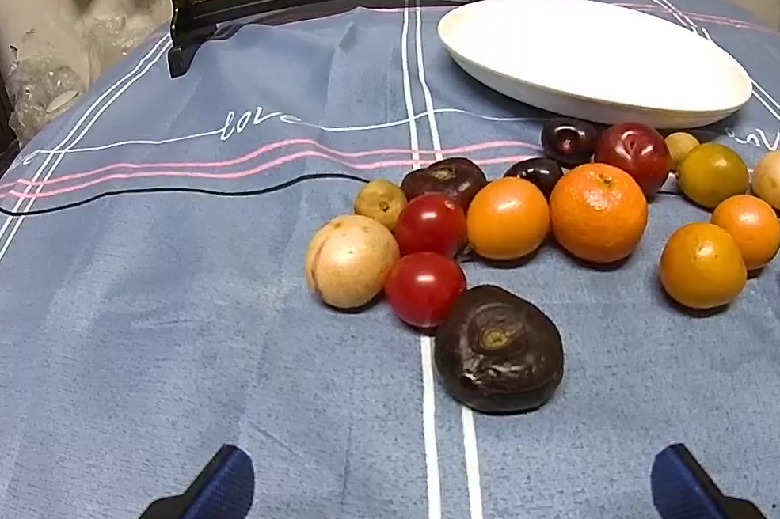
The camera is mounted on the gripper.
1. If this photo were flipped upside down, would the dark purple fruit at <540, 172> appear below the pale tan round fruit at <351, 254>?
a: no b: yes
b
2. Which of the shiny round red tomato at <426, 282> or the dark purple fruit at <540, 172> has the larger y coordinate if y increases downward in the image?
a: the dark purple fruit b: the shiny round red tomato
b
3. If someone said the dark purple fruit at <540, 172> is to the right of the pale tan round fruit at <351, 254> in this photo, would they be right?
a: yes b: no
a
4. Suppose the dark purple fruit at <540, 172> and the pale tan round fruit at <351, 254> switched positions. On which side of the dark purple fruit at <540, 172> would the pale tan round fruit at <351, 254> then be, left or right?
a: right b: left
a
